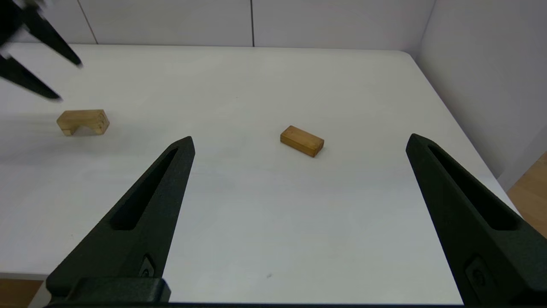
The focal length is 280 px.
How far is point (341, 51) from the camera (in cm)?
66.0
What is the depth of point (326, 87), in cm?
53.9
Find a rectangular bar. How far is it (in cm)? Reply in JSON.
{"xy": [301, 140], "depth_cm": 39.9}
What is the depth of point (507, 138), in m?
0.39
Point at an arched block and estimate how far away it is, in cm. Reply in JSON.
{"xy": [83, 122], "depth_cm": 41.4}
